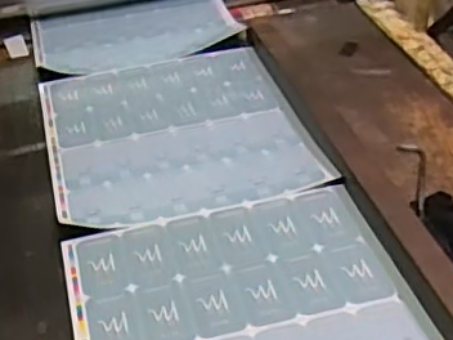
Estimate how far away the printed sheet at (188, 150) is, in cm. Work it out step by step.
Edge pixels: (57, 220), (338, 170)
True size ≈ 41.2 cm
Size in the image = √((338 − 57)² + (220 − 170)²) = 285 px
Focal length ≈ 730 px
Distance = focal length × true size / size in the image = 730 × 41.2 / 285 = 105.5 cm
